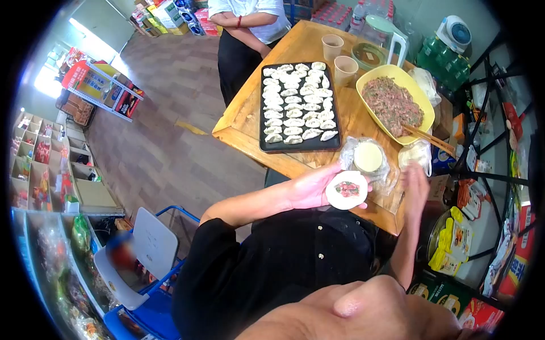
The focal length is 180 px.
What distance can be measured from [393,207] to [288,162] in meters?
0.343

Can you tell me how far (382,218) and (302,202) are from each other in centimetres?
28.8

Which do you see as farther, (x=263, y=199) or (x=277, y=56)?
(x=277, y=56)

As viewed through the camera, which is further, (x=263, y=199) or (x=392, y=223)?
(x=392, y=223)

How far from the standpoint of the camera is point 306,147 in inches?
18.94

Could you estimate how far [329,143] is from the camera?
0.469 meters

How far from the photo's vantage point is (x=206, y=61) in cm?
144.8

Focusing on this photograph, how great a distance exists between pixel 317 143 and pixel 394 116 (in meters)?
0.237

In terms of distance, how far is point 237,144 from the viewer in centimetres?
51.8

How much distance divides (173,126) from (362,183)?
5.098ft

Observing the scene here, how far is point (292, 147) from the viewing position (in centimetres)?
48.6

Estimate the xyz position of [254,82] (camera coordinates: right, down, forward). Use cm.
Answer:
(-7.4, -30.8, 53.1)

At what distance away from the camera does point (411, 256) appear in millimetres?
283

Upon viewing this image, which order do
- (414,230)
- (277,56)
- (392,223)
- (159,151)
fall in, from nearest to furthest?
1. (414,230)
2. (392,223)
3. (277,56)
4. (159,151)

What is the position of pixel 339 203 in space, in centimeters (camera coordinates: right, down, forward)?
(11.7, 5.6, 30.7)

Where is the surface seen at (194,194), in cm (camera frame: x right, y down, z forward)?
(-60.9, 16.1, 119.4)

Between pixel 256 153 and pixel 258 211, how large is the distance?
0.202 m

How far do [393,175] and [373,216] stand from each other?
0.449 ft

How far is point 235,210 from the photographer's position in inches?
14.44

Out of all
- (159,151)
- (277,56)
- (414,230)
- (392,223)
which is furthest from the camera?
(159,151)

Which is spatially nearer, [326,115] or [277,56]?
[326,115]

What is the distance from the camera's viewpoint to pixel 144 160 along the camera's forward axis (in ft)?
4.309

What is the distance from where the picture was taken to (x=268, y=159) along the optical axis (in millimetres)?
495
